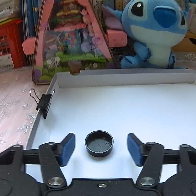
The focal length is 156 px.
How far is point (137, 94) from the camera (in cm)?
27.0
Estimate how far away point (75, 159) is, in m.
0.17
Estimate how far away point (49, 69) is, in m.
0.30
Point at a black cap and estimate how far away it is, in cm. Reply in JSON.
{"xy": [99, 143], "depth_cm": 18.0}
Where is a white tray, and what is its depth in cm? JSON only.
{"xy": [145, 78], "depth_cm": 28.9}
